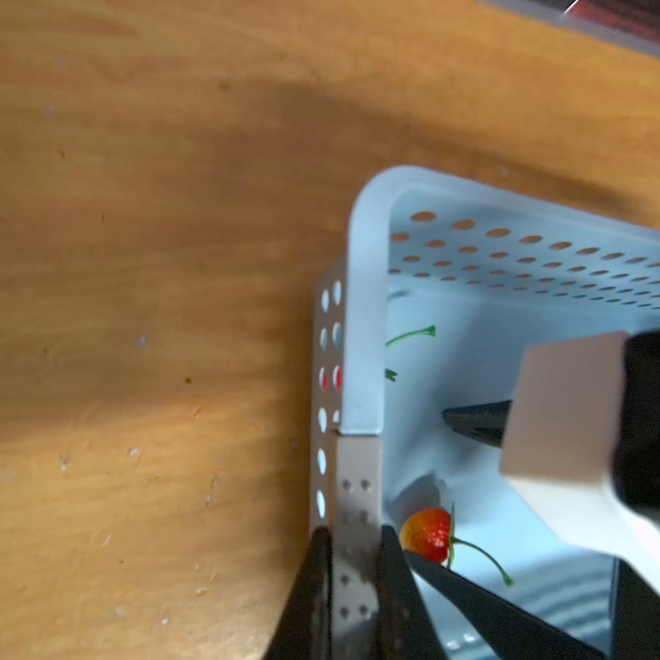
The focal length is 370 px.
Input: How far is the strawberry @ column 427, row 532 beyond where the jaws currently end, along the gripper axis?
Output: 2 in
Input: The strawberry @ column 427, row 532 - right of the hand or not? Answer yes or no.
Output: yes
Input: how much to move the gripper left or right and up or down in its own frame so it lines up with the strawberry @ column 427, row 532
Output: right by 2 in, down by 3 in
